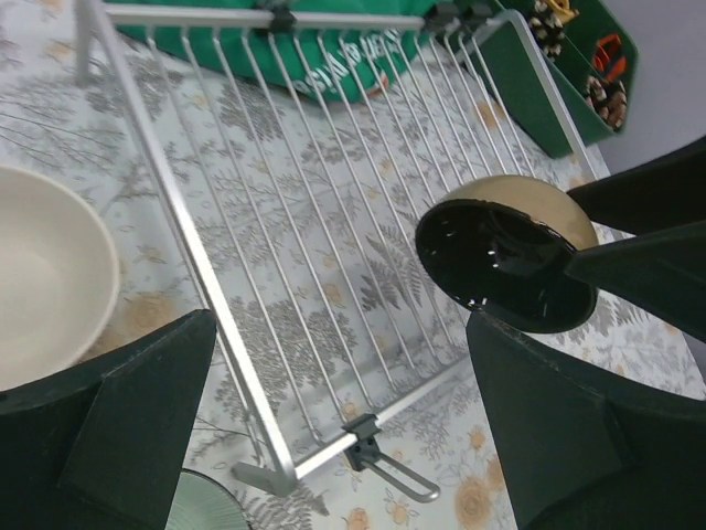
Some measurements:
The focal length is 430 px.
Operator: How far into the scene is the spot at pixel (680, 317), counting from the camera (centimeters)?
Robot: 20 cm
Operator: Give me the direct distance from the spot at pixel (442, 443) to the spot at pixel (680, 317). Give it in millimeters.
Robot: 226 mm
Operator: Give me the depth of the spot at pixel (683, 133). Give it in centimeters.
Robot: 61 cm
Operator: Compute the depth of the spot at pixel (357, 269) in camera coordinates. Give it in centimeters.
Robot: 38 cm
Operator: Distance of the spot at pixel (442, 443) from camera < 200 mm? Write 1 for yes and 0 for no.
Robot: 0
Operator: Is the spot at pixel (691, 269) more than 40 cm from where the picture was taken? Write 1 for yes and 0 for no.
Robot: 0
